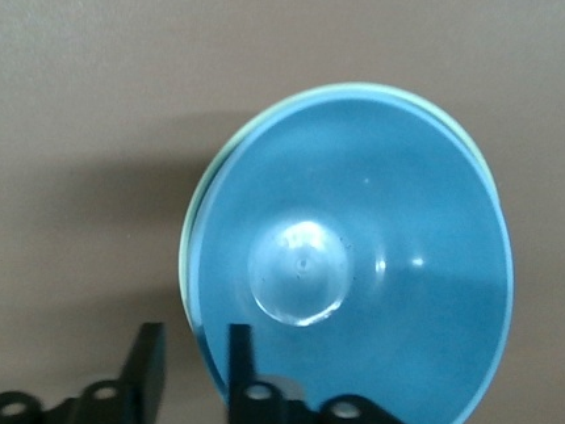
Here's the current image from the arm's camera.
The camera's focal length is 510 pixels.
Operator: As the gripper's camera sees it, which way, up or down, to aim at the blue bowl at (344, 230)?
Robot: up
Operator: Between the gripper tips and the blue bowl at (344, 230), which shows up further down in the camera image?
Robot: the gripper tips
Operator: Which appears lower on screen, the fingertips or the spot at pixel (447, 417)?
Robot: the spot at pixel (447, 417)
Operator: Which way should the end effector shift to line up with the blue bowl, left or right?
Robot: right
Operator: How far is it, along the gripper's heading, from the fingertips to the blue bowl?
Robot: around 0.056 m
